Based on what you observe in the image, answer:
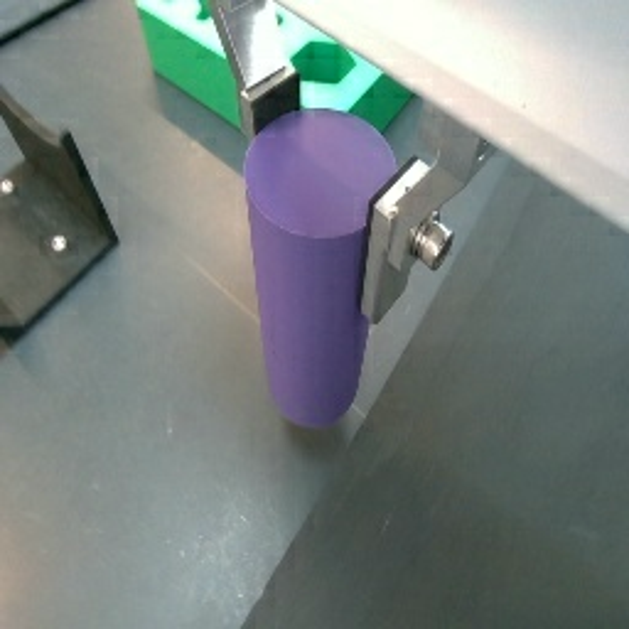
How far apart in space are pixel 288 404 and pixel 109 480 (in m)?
0.116

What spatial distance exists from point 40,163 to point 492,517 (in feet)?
1.137

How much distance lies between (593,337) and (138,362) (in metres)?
0.242

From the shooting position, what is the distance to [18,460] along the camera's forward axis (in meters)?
0.220

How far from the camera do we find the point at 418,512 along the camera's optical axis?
0.152m

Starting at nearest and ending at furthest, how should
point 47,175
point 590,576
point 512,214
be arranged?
1. point 590,576
2. point 512,214
3. point 47,175

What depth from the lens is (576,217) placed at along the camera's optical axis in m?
0.204

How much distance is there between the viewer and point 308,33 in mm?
321

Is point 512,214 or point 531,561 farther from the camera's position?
point 512,214

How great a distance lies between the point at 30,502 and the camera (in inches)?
8.27

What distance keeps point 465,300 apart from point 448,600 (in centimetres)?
13.6

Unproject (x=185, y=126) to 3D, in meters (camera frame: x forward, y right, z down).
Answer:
(0.351, -0.112, -0.130)

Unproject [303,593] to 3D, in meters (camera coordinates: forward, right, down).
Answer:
(0.165, -0.002, 0.091)

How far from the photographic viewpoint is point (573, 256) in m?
0.186

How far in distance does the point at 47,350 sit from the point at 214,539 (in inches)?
5.95

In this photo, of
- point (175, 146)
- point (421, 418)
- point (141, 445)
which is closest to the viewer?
point (421, 418)

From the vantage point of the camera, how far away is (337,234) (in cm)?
11.1

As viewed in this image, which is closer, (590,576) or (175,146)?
(590,576)

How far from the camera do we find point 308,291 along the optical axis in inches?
4.87

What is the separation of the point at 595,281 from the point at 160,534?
22.9 centimetres

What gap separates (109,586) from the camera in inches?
7.56

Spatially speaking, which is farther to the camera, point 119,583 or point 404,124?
point 404,124

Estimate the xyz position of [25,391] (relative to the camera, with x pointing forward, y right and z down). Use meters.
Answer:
(0.239, -0.177, 0.037)
